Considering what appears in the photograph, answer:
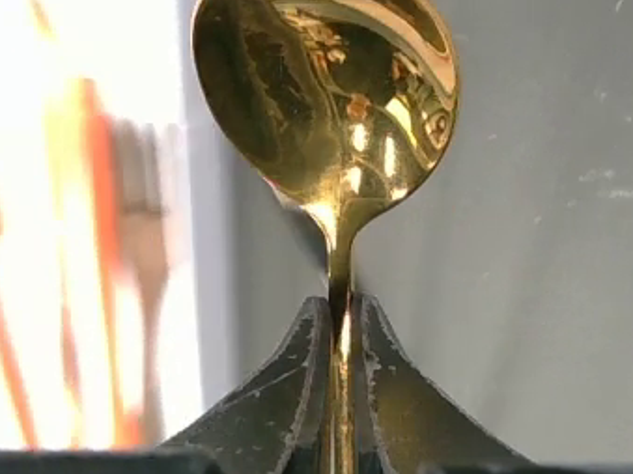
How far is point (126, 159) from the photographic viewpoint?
0.224 metres

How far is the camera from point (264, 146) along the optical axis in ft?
0.419

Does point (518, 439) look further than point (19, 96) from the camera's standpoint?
Yes

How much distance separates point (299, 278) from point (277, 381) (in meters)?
0.136

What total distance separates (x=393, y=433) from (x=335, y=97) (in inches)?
2.47

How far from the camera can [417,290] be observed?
22.7 centimetres

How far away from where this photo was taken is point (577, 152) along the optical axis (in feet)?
0.635

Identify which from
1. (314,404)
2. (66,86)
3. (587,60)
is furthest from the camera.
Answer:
(66,86)

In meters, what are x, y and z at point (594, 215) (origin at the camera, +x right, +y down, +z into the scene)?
(0.079, -0.006, 0.202)

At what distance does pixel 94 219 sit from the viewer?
0.238m

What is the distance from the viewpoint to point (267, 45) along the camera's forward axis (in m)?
0.122

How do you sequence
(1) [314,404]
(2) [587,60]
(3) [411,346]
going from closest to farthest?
(1) [314,404]
(2) [587,60]
(3) [411,346]

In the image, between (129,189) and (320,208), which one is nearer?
(320,208)

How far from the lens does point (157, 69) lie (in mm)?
207

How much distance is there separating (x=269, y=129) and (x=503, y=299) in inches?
4.79

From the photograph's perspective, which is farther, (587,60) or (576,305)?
(576,305)

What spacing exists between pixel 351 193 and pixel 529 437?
6.18 inches

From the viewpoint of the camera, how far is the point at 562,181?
199 millimetres

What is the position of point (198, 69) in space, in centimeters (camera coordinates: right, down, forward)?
(-2.0, -2.8, 12.5)

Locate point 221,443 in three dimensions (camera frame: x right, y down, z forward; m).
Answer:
(-0.010, 0.022, 0.078)

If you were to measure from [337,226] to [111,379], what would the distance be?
172 mm

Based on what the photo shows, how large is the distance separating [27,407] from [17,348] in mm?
30

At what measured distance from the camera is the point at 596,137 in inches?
7.50
